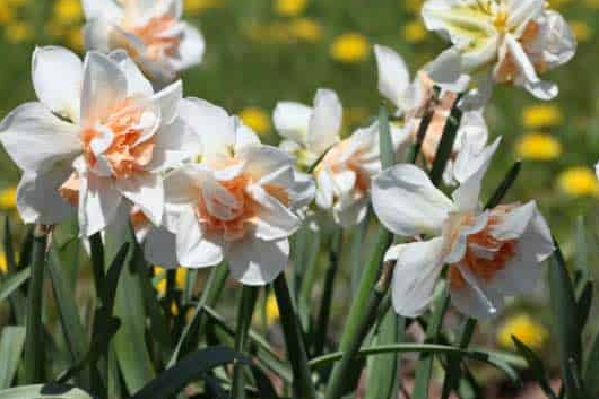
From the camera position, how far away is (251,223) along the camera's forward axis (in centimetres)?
127

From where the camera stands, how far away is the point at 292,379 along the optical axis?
4.98 feet

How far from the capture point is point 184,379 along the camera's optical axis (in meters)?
1.37

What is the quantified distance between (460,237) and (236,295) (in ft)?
5.37

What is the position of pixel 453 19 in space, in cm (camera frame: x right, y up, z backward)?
(15, 17, -141)

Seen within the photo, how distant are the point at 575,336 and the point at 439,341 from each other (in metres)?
0.19

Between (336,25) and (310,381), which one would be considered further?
(336,25)

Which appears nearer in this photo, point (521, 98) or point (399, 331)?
point (399, 331)

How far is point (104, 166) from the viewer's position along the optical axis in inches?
48.3

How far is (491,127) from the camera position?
154 inches

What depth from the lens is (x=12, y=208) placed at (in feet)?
9.79

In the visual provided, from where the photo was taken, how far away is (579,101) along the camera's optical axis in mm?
4429

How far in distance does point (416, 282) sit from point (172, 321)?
0.59m

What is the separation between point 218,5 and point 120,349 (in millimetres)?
3904

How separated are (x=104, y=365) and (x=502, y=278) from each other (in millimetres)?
477

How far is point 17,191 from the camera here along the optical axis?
127cm

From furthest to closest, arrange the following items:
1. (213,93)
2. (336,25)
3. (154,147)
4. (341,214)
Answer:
(336,25), (213,93), (341,214), (154,147)

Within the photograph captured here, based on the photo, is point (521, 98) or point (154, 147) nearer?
point (154, 147)

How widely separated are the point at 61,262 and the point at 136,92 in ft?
1.35

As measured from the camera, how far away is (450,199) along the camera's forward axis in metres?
1.38

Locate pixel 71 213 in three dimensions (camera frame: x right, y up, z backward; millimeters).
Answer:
(-200, -12, -1294)

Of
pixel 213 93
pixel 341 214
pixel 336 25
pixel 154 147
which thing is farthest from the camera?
pixel 336 25

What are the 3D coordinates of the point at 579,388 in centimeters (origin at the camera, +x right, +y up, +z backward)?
(29, -20, -150)
